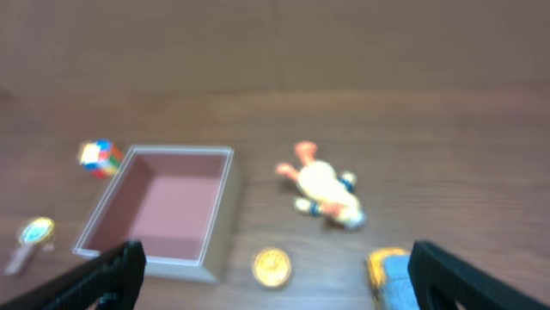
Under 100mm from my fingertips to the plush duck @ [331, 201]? no
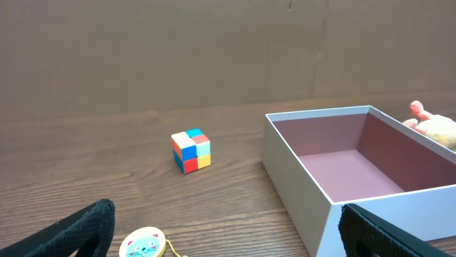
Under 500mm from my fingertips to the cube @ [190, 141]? yes
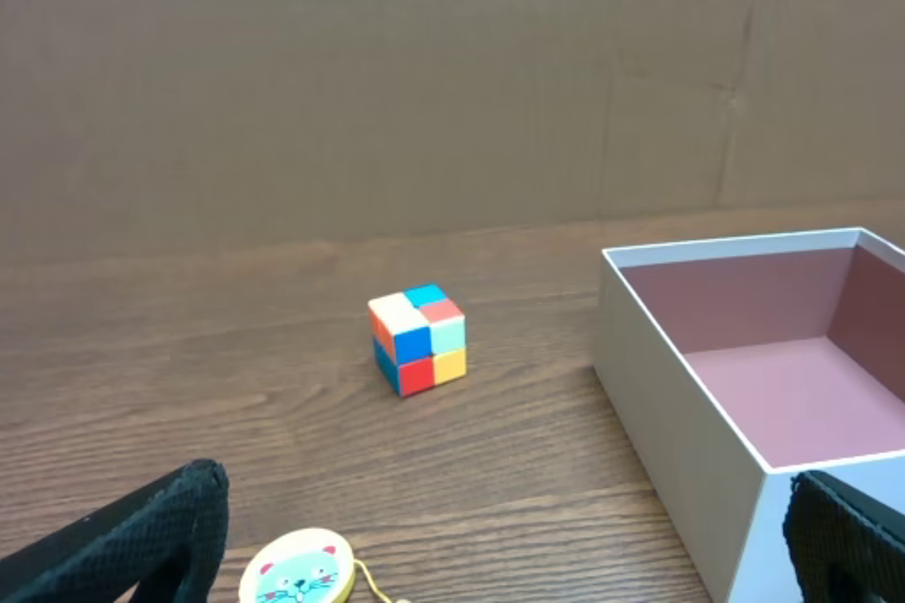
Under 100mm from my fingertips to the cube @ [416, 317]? no
